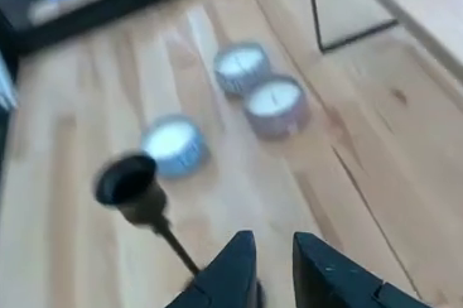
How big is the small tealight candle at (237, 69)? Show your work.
True size ≈ 5.9 cm
Opposite edges: (217, 80), (266, 55)
Size in pixels = √((266 - 217)² + (80 - 55)²) = 55 px
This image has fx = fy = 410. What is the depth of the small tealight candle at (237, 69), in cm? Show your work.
Distance from the camera = focal length · true size / size in pixels = 410 · 5.9 / 55 = 44.0 cm
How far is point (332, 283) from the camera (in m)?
0.076
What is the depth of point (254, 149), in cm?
41.0
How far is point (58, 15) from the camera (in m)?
0.660
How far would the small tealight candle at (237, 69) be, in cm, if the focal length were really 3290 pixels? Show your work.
Distance from the camera = focal length · true size / size in pixels = 3290 · 5.9 / 55 = 352.9 cm
